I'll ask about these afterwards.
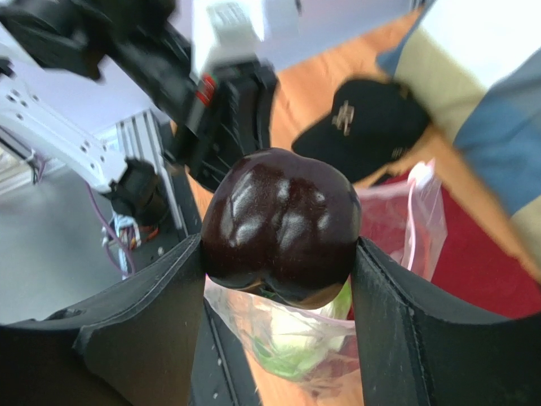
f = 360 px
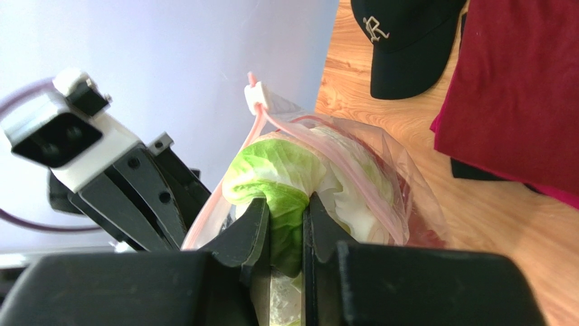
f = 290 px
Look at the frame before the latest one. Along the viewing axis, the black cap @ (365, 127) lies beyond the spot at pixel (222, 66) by three hundred seventy-six millimetres.
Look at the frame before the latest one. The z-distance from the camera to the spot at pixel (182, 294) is one hundred ten millimetres.
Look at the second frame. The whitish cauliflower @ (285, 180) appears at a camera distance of one hundred nineteen millimetres.
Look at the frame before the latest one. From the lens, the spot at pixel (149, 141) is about eight hundred thirty millimetres away.
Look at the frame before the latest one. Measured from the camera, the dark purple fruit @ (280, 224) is one hundred twenty-three millimetres away.
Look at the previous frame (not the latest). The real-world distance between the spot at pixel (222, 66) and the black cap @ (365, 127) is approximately four hundred twenty-five millimetres.
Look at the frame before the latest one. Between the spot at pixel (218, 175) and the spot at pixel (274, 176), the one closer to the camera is the spot at pixel (274, 176).
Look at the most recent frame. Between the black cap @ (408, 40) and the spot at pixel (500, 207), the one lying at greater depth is the black cap @ (408, 40).
